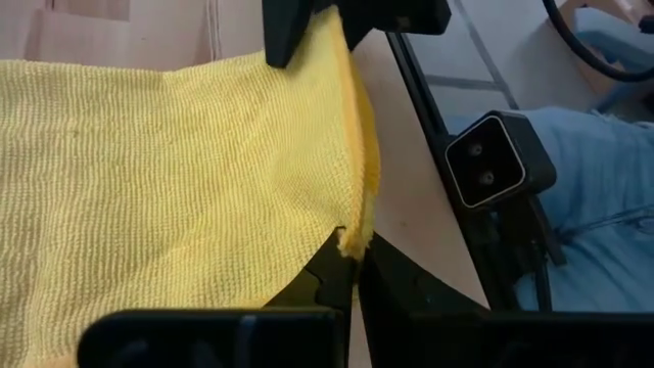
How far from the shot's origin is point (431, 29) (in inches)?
6.57

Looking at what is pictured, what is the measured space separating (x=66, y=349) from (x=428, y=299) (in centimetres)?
12.9

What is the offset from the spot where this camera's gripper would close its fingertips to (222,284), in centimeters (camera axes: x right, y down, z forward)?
(-5.4, 2.1, 2.6)

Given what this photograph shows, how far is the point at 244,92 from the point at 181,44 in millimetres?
58

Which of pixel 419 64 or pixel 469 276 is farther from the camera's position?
pixel 419 64

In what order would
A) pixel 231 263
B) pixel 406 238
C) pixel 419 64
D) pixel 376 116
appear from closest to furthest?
pixel 231 263 < pixel 406 238 < pixel 376 116 < pixel 419 64

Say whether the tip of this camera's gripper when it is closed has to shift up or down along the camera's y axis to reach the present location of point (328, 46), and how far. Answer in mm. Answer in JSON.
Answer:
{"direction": "up", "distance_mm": 86}

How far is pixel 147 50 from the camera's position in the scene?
0.188m

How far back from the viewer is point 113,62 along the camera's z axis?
17.7 cm

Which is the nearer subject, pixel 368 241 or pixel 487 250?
pixel 368 241

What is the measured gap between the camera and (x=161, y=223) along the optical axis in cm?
14.6

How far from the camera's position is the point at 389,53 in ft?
0.860

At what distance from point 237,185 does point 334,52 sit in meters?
0.078

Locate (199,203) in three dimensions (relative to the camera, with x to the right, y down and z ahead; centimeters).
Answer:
(-6.1, 0.8, 15.5)

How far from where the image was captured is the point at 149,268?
0.447 ft

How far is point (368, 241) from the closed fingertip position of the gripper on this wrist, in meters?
0.019

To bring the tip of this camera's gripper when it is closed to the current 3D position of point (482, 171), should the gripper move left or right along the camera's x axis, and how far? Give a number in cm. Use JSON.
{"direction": "right", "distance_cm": 7.7}

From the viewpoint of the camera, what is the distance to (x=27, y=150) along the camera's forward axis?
0.141 m

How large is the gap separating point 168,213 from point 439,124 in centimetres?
18.7

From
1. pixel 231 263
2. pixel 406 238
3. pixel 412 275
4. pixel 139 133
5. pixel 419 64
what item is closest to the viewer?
pixel 412 275

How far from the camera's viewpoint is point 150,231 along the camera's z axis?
14.3 cm

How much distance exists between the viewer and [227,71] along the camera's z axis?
0.604ft

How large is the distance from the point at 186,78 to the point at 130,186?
0.227 ft

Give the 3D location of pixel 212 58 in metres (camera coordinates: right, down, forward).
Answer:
(-0.072, -0.078, 0.201)

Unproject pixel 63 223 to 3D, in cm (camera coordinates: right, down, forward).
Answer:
(-10.8, 1.5, 13.3)

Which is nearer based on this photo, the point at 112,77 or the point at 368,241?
the point at 368,241

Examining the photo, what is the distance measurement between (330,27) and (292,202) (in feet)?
0.283
